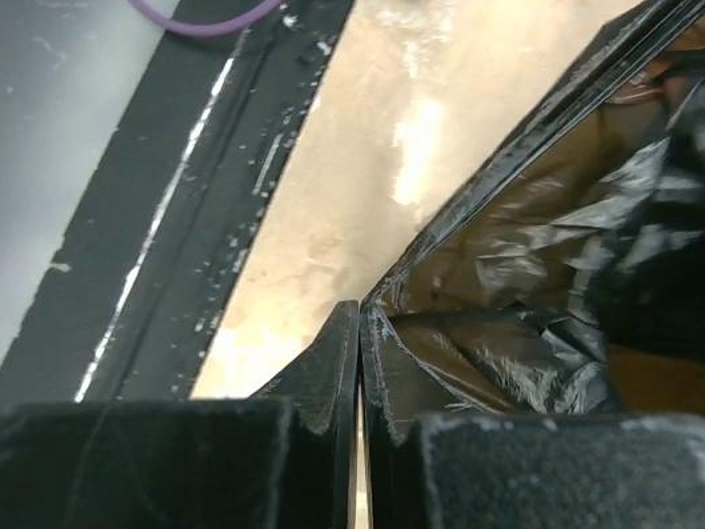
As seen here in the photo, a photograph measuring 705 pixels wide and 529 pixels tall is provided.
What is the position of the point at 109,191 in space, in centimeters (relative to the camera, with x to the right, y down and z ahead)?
(-15.9, -4.8, 34.4)

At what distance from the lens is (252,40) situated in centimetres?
37.1

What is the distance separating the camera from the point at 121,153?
0.347 meters

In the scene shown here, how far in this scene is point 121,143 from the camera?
1.140ft

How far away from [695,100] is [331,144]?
9.92 inches

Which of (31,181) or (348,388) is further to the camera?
(31,181)

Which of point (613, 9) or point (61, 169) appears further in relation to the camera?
point (613, 9)

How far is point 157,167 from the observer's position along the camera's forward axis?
1.155 feet

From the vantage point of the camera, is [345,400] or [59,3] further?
[59,3]

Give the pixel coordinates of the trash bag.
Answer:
[568,269]

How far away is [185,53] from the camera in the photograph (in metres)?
0.359

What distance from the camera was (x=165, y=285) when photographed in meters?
0.351

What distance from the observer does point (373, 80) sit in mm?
394

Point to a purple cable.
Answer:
(211, 28)

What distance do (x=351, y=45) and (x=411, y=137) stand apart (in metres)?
0.083

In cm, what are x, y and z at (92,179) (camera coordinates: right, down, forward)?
(-16.9, -5.6, 34.2)

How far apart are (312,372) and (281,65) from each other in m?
0.330

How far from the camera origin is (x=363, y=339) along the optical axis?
0.370 feet

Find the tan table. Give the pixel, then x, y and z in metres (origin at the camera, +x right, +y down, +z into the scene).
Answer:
[381,96], at (0.022, -0.128, 0.394)

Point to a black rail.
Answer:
(235, 149)

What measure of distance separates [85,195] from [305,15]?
0.658 feet
